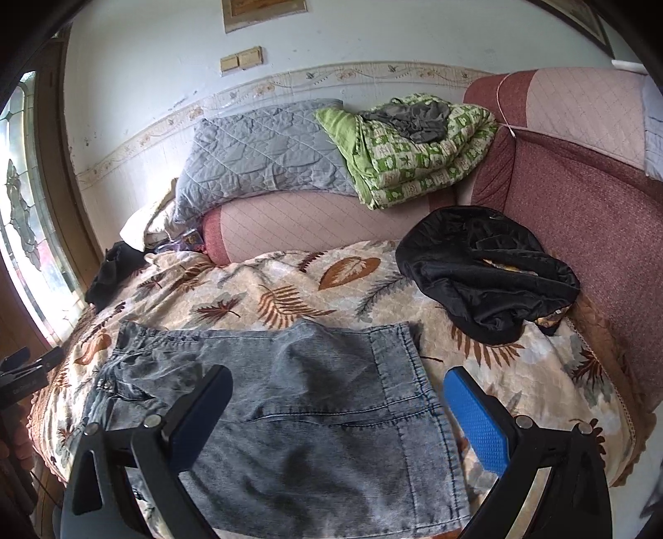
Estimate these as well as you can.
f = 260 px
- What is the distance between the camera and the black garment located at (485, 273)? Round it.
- The camera is 42 cm from the black garment located at (485, 273).
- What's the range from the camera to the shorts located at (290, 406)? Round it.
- It's roughly 29 cm from the lens.
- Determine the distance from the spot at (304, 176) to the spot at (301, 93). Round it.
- The distance is about 42 cm.
